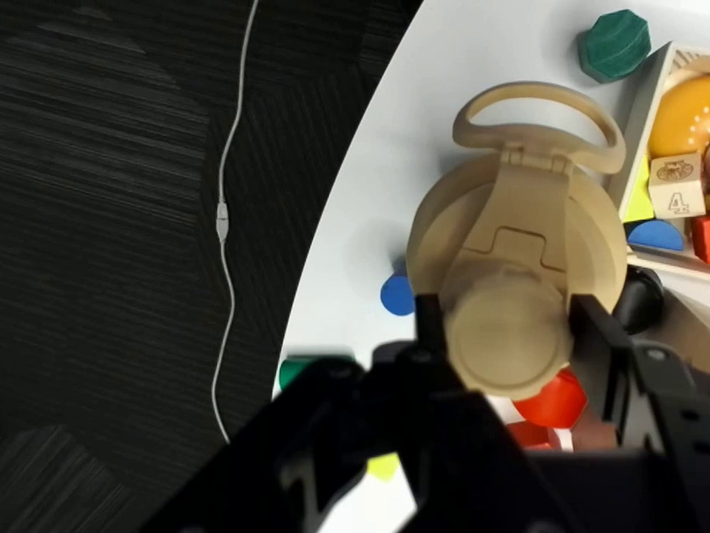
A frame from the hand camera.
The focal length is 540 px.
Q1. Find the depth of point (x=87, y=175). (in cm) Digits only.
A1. 140.3

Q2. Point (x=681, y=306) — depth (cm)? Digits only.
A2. 35.3

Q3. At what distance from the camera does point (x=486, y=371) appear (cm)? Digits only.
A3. 15.9

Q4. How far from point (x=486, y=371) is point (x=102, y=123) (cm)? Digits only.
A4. 141.0

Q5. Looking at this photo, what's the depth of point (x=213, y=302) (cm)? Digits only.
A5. 139.4

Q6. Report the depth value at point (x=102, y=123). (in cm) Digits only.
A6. 136.0

